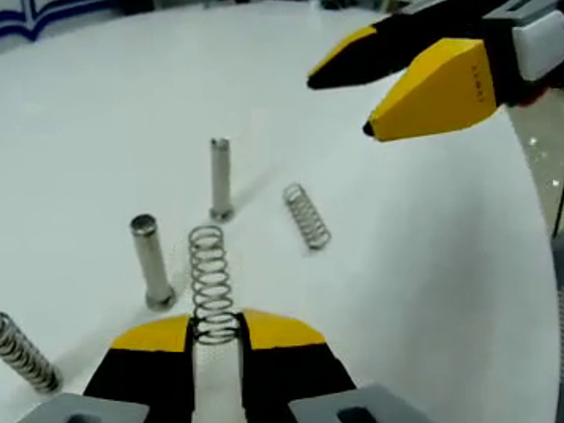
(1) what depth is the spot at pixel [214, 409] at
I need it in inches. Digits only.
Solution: 5.1
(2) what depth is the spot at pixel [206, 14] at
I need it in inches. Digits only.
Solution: 38.0
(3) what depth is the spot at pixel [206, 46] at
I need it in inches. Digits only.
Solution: 23.7
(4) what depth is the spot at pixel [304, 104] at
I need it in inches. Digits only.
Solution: 15.2
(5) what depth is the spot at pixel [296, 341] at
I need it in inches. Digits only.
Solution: 3.7
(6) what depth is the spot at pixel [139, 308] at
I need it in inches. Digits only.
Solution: 6.5
